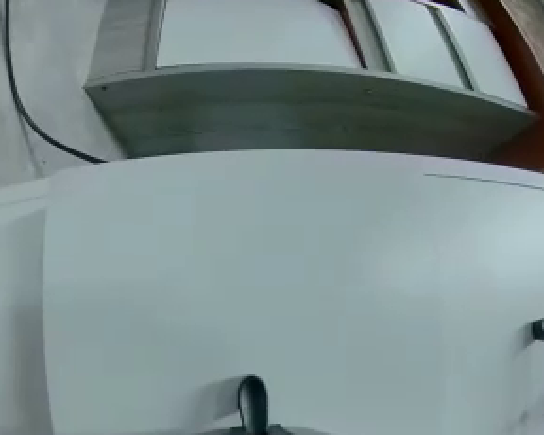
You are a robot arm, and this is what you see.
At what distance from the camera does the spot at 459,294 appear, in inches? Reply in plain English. The spot at 459,294 appears at a camera distance of 5.6 inches.
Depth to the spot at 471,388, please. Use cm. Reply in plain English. Looking through the camera, the spot at 471,388 is about 12.4 centimetres away.
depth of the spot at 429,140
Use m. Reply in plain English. From the lens, the spot at 429,140 is about 0.509 metres away.
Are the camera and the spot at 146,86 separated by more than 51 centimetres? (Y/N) N.
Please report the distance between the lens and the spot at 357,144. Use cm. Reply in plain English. From the viewpoint of this photo, the spot at 357,144 is 52.1 centimetres away.
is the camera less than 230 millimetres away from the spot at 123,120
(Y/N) N.
